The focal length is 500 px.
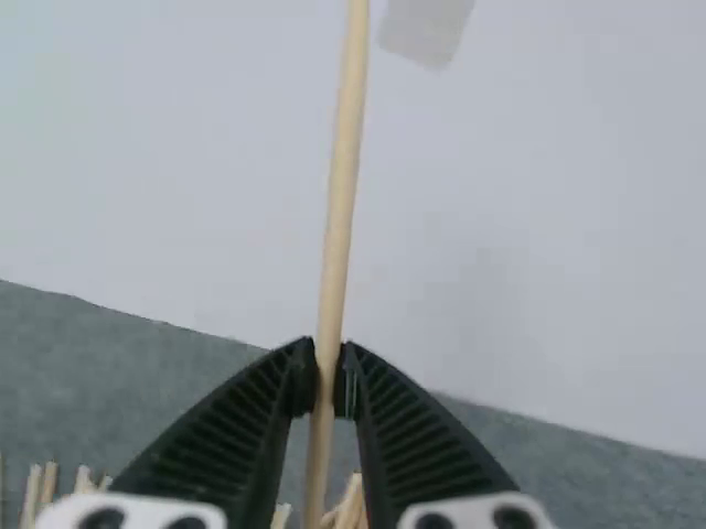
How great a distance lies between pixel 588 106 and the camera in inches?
14.77

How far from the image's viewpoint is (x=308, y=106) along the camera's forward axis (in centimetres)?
40.2

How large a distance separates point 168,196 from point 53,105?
0.120 m

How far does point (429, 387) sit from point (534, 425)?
0.124 m

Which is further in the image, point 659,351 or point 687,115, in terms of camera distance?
point 659,351

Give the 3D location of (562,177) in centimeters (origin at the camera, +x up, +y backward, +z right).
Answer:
(7.2, -40.8, 16.1)

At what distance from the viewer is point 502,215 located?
43.4 cm

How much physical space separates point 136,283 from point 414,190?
31.8cm

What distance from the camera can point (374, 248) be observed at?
47.1cm

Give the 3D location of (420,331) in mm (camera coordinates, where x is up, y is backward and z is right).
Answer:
(-69, -519, 59)

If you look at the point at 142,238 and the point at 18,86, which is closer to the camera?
the point at 18,86

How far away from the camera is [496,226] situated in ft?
1.446

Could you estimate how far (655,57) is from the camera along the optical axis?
1.152ft

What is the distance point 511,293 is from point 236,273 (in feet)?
0.900

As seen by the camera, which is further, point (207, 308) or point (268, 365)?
point (207, 308)

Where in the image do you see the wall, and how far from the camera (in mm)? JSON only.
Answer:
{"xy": [552, 220], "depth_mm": 430}

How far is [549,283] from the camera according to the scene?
0.466 meters

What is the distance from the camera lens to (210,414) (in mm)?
95
